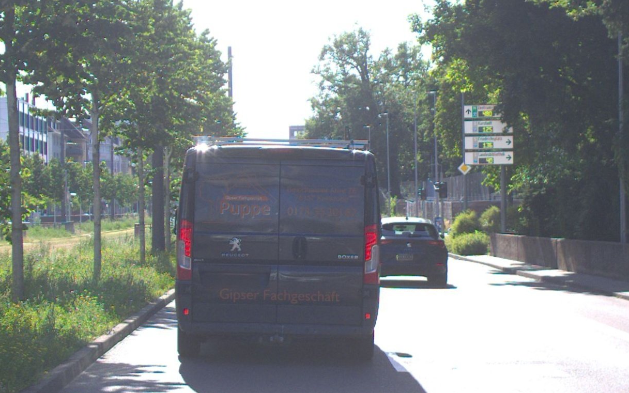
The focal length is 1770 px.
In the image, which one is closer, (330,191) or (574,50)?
(330,191)

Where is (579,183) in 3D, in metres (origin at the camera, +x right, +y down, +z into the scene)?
(7.88, -0.39, 52.89)

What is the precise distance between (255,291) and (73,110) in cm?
1654

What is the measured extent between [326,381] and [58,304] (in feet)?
22.0

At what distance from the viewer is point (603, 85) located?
50.5m

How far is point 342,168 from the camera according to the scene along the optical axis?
16790 mm

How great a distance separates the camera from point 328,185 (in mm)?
16873

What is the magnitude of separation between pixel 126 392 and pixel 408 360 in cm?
444

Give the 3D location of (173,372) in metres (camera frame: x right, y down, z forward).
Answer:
(-1.31, 1.63, 16.43)

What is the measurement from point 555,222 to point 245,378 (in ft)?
138

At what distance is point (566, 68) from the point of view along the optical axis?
45.8 meters

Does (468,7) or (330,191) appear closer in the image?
(330,191)

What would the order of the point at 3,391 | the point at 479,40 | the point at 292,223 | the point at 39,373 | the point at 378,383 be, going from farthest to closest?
the point at 479,40
the point at 292,223
the point at 378,383
the point at 39,373
the point at 3,391

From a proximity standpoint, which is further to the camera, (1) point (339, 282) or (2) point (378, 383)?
(1) point (339, 282)

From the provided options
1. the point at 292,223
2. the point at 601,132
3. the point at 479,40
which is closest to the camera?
the point at 292,223

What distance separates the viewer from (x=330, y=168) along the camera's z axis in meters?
16.9

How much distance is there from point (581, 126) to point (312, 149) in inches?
1245

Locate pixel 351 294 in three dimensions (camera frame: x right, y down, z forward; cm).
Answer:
(35, 92, 1682)

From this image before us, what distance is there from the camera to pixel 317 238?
16.9 metres

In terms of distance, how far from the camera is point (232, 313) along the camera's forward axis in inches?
662

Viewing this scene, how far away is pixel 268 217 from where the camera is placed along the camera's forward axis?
16.8 m

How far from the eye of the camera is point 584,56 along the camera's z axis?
43.5m

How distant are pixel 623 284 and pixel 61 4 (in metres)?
16.8
